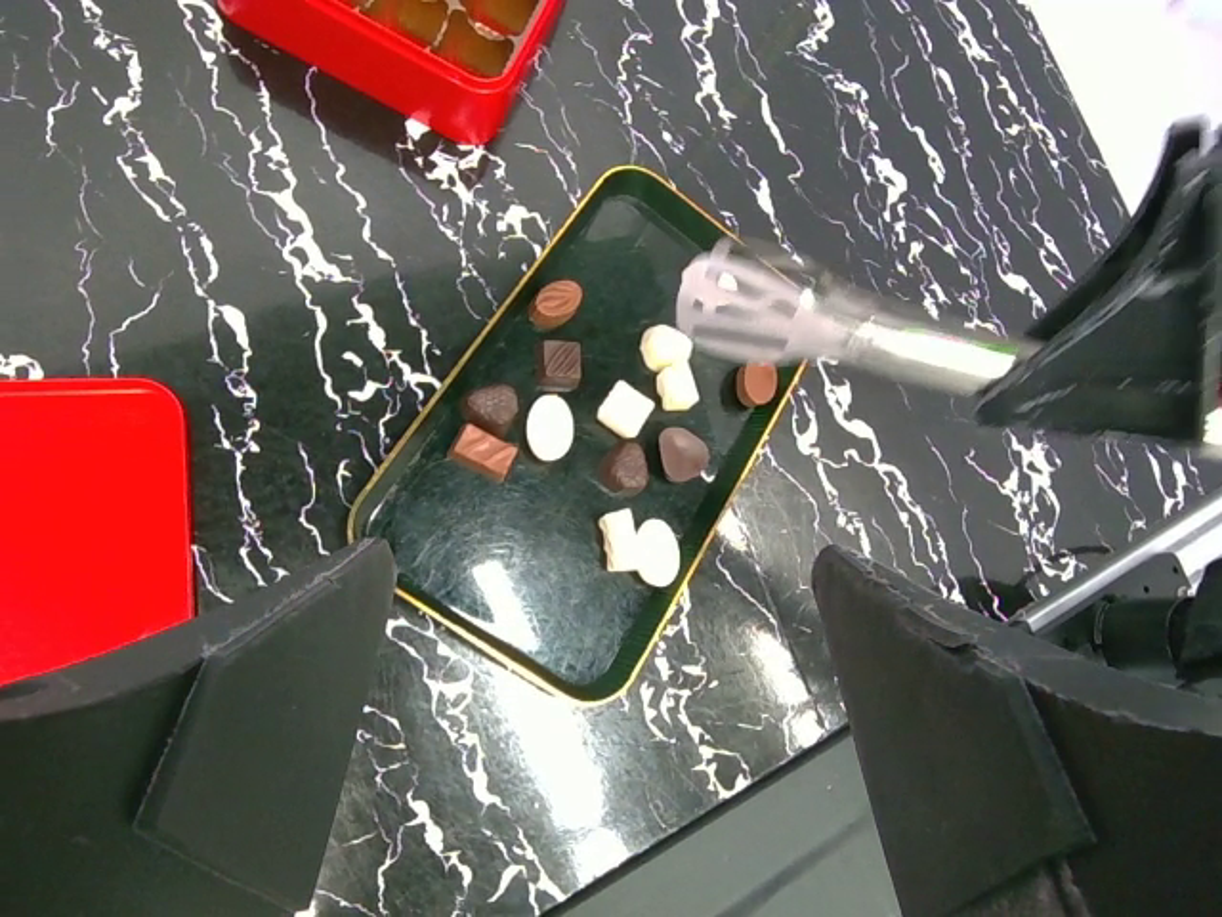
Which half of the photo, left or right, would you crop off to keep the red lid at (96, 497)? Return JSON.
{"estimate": "right"}
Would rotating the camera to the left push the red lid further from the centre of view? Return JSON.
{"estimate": "no"}
